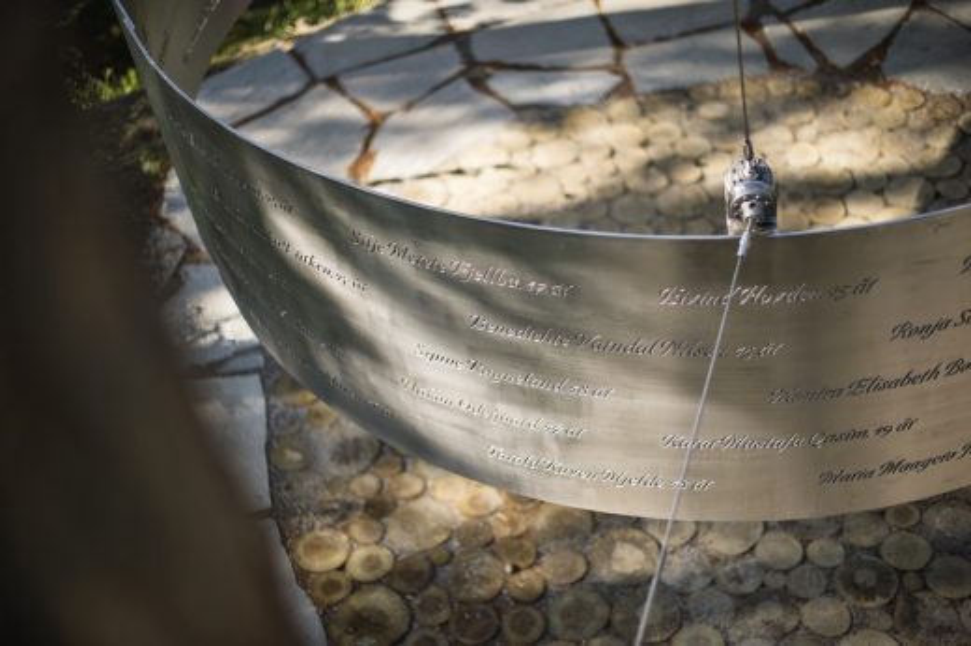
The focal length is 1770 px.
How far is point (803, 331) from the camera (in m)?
2.897
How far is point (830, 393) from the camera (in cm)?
307.0
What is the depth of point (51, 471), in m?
1.752
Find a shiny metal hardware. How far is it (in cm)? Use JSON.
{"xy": [749, 196], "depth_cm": 316.2}
